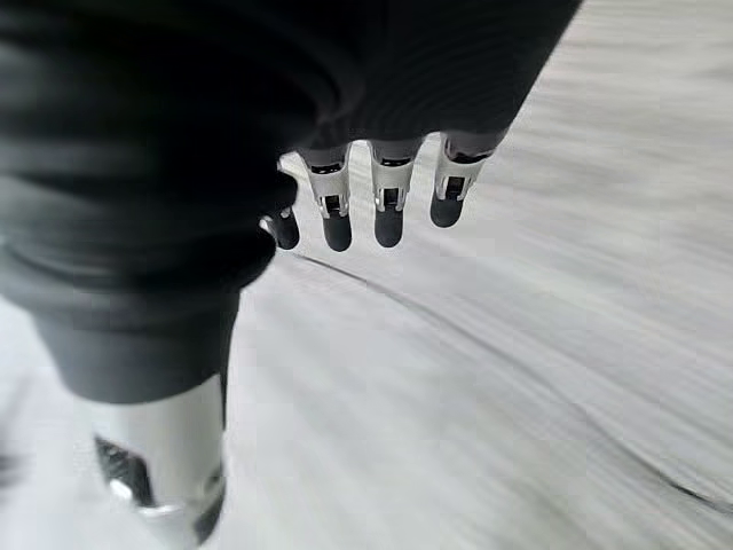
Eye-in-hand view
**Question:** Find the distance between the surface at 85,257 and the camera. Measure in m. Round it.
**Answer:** 0.11

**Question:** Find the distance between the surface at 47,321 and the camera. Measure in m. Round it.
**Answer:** 0.13

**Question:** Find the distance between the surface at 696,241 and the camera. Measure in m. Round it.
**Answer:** 0.54

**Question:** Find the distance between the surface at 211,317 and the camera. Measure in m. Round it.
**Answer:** 0.15

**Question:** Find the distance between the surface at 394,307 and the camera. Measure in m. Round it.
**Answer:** 0.74

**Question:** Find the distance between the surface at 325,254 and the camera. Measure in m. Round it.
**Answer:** 0.88

